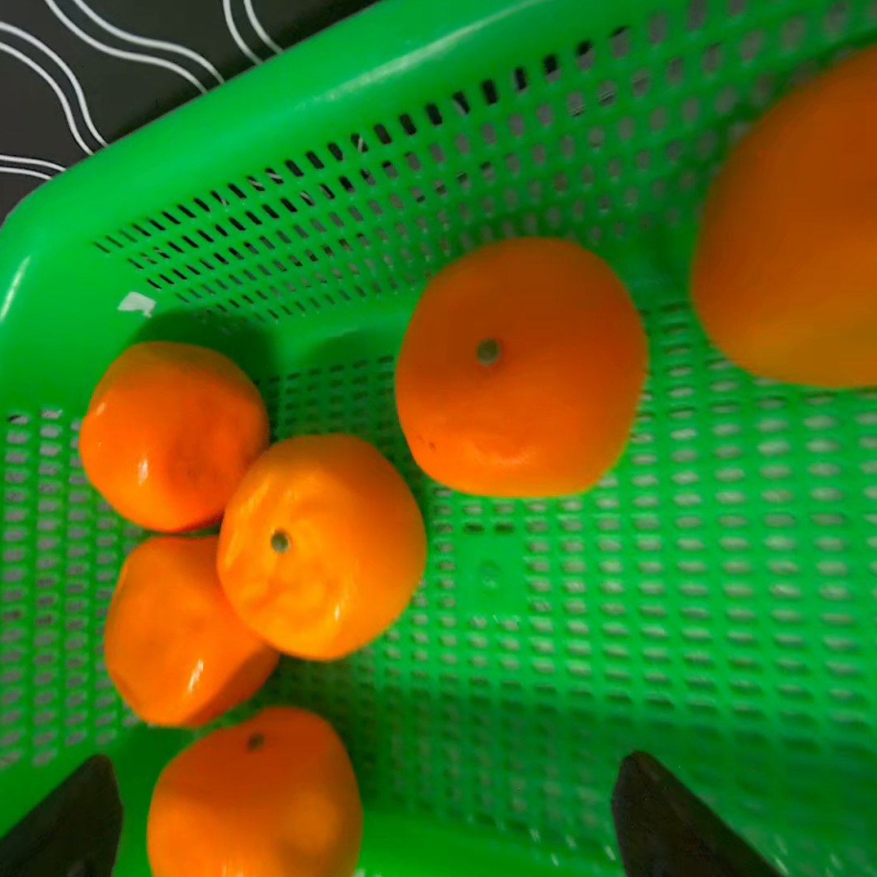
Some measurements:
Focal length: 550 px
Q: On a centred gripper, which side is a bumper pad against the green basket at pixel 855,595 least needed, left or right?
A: Left
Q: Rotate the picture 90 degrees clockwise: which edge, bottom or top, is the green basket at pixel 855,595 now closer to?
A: Bottom
